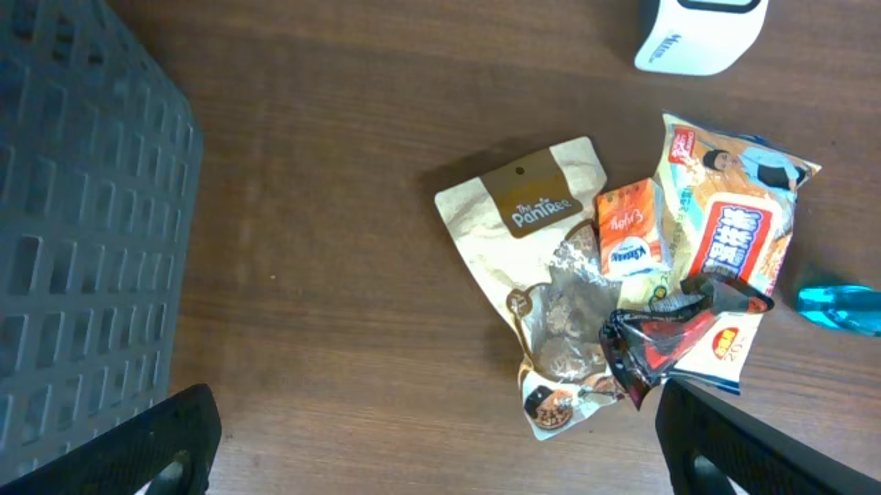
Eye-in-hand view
Query: Approach-axis distance from fingertips to the bottle at (843, 307), please. (Unit: centimeters)
Result: 23.7
Query: Looking at the gripper, is the small orange packet at (635, 249) off to its left or its right?
Result: right
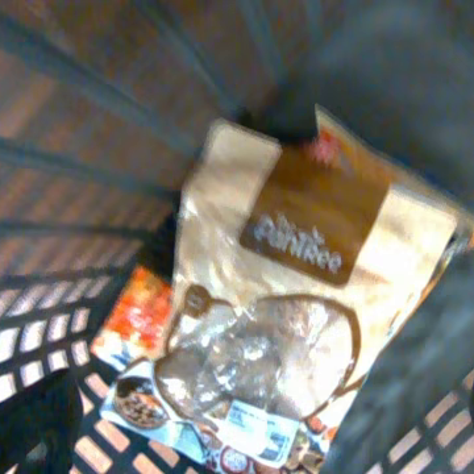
Query: Approach-axis distance from fingertips to the PanTree snack bag at (314, 242), please. (Unit: centimeters)
Result: 15.3
Query: Looking at the gripper, is the PanTree snack bag at (314, 242) off to its left or its right?
Result: right
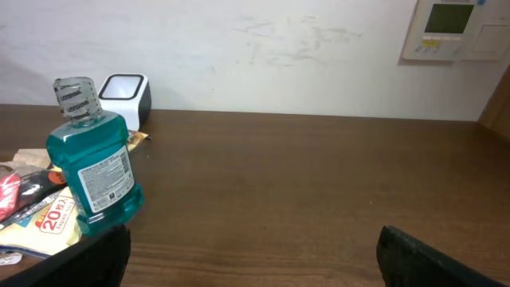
Query: Approach-axis distance from fingertips to the mouthwash bottle at (85, 143), please. (Unit: centimeters)
Result: 15.1
Query: Looking at the gripper, is the mouthwash bottle at (85, 143) off to its left or its right?
Result: left
